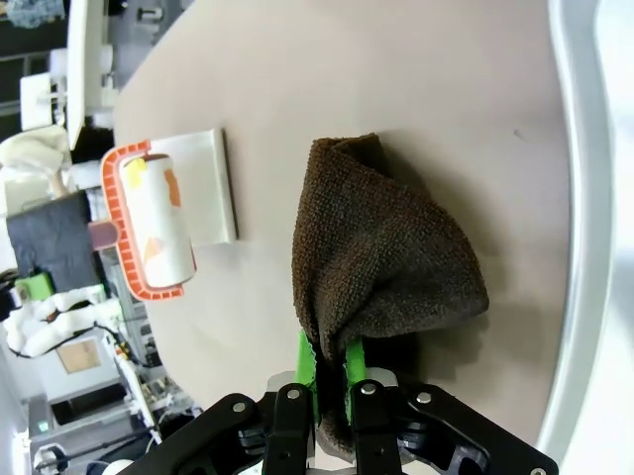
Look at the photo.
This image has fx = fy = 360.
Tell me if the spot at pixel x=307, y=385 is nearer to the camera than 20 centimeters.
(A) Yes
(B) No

(A) Yes

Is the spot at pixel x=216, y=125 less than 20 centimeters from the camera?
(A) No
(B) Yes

(A) No

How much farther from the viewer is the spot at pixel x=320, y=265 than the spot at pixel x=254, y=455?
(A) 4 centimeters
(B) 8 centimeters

(A) 4 centimeters

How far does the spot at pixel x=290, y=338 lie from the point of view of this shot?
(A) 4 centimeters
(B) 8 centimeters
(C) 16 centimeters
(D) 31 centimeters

(D) 31 centimeters

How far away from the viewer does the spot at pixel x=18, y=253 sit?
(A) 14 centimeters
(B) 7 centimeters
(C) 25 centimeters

(C) 25 centimeters

